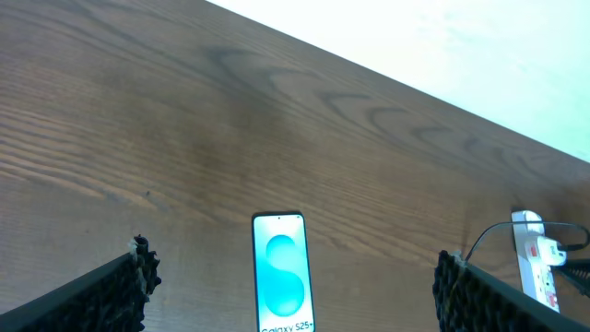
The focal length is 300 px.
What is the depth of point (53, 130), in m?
0.355
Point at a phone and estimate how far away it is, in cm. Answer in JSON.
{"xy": [286, 314], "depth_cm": 38.0}
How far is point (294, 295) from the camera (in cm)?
39.0
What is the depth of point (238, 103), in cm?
45.8
